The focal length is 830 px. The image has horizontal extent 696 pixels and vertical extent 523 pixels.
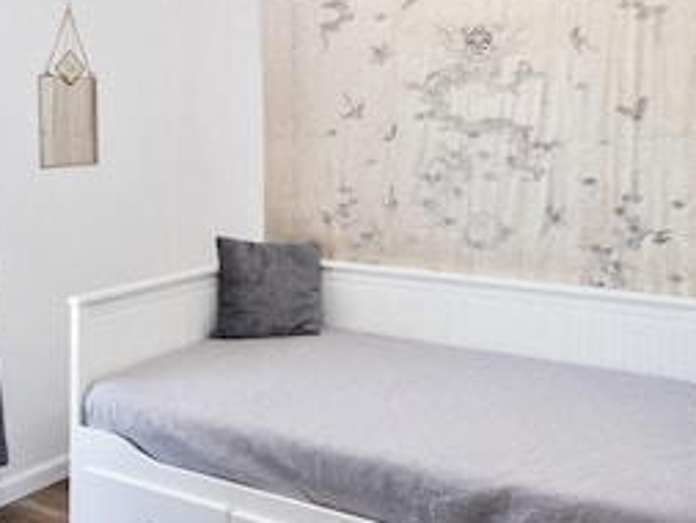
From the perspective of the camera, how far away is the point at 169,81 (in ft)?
12.2

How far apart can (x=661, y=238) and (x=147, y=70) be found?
2243 millimetres

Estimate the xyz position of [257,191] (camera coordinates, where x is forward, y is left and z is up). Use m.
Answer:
(3.54, 0.38, 0.31)

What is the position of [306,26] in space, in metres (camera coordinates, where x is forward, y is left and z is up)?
(3.26, 0.16, 0.95)

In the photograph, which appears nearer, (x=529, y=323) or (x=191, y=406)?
(x=191, y=406)

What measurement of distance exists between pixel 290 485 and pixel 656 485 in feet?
3.05

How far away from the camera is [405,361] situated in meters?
2.84

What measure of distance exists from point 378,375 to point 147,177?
1567 mm

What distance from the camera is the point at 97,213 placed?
346 cm

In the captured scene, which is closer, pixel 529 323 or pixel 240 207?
pixel 529 323

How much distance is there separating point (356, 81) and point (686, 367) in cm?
156

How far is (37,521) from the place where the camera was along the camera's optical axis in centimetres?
307

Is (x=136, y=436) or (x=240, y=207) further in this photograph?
(x=240, y=207)

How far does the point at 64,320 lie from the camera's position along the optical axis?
133 inches

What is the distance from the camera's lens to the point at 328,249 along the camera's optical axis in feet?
11.0

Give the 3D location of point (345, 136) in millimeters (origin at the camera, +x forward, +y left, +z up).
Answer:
(3228, 7, 500)

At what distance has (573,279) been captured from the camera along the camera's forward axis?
2.83m

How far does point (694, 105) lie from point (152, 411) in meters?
1.90

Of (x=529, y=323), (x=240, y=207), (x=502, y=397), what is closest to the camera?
(x=502, y=397)

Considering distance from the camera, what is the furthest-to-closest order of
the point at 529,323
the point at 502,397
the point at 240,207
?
the point at 240,207, the point at 529,323, the point at 502,397

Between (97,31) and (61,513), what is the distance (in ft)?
6.05

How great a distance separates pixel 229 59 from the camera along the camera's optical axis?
3546 mm

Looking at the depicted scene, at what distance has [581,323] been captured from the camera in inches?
111
